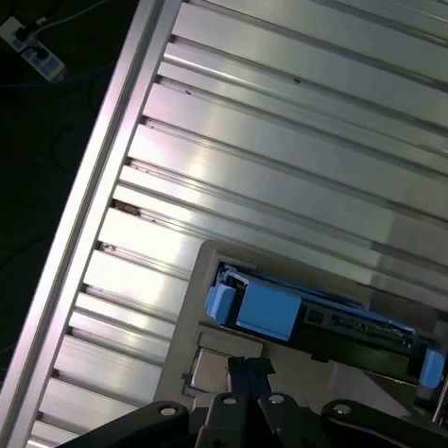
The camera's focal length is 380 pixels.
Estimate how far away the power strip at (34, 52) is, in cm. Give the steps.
Actual size ≈ 24.3 cm
Endpoints: (4, 23), (62, 78)
Size in pixels = sqrt((62 - 4)^2 + (78 - 23)^2) = 80 px
Depth = focal length * actual size / size in pixels = 380 * 24.3 / 80 = 115.4 cm
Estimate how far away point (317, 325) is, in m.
0.180
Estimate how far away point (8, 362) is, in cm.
113.9
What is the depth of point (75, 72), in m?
1.158
